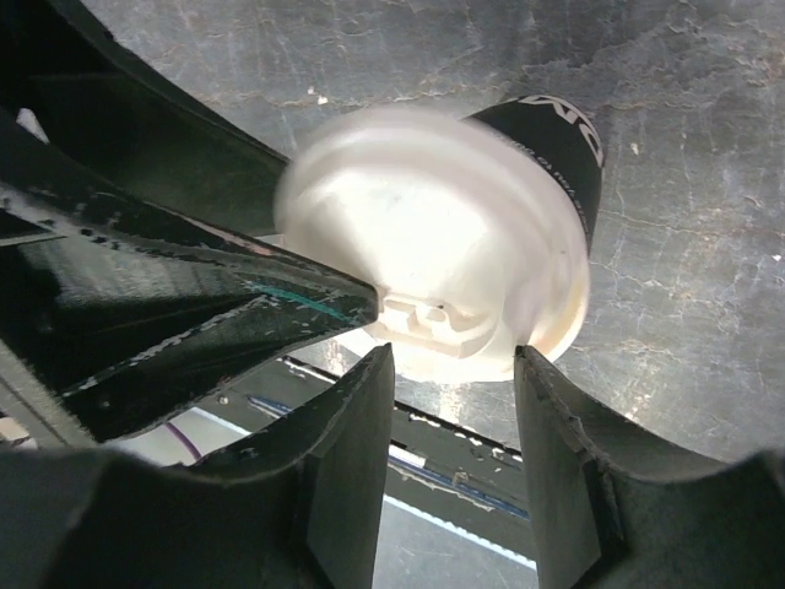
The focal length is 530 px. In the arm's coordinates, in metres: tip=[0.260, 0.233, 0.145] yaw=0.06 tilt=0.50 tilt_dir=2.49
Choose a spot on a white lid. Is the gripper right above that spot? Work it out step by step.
White lid: pixel (416, 203)
Going straight down, the gripper lands at: (459, 345)
Gap right in the picture ≈ -0.012 m
Gap up in the picture ≈ 0.042 m
Picture right, in the arm's axes = (cos(yaw), sin(yaw)) = (cos(0.06), sin(0.06)) = (0.998, 0.060)
Picture up, in the arm's axes = (-sin(yaw), cos(yaw)) = (-0.060, 0.998)
Move = gap right * picture right + gap up * picture up = -0.012 * (0.998, 0.060) + 0.042 * (-0.060, 0.998) = (-0.014, 0.041) m
Target = tip + move = (0.260, 0.233) + (-0.014, 0.041) = (0.246, 0.274) m
Distance to move = sqrt((-0.014)^2 + 0.041^2) = 0.043 m
Lined up (within 0.02 m)? 0.043 >= 0.02, so no
